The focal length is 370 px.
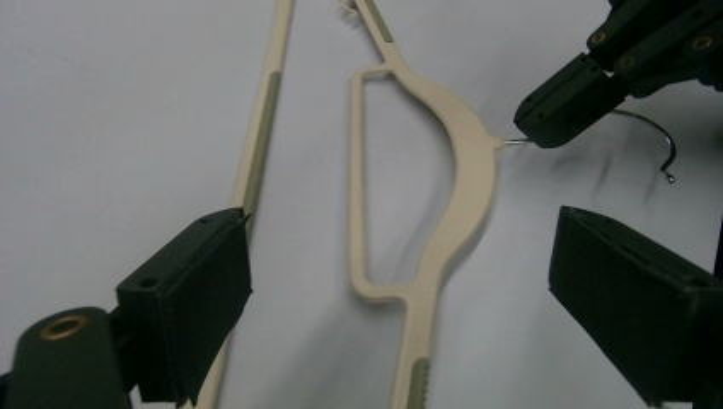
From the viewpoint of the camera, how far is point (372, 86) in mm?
232

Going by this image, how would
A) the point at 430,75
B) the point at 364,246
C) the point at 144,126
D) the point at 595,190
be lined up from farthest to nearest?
the point at 430,75, the point at 144,126, the point at 595,190, the point at 364,246

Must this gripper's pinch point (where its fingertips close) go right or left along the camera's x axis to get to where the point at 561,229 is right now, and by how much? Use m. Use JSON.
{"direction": "right", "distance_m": 0.039}

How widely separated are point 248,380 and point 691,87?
305 millimetres

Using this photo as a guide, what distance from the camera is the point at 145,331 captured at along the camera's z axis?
6.2cm

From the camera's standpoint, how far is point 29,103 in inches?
8.56

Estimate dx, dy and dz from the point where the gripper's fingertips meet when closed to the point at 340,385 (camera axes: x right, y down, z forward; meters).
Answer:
(-0.017, 0.058, 0.019)

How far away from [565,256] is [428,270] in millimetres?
73

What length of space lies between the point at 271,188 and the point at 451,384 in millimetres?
117

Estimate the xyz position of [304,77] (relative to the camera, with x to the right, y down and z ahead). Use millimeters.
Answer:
(-37, -81, 236)

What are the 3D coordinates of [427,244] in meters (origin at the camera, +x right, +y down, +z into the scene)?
(0.029, 0.018, 0.165)

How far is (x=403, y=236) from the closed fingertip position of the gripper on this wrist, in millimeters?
57

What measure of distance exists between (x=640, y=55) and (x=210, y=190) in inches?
7.56

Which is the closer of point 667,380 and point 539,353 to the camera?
point 667,380

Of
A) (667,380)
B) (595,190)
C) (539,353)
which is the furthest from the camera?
(595,190)

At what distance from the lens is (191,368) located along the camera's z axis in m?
0.07

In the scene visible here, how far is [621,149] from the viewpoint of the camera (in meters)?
0.20

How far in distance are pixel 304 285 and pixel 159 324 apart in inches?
3.73

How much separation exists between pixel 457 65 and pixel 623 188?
0.12 meters

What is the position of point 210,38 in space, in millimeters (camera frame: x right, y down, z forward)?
(-107, -118, 260)

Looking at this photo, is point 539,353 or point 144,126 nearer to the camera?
point 539,353

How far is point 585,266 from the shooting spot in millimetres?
82

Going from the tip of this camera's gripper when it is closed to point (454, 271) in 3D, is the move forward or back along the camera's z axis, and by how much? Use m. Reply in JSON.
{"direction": "forward", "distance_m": 0.046}

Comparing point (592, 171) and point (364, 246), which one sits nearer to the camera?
point (364, 246)

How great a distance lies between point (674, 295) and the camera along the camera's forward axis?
0.06m

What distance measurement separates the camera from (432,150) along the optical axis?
20.0 centimetres

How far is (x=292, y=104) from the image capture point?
220mm
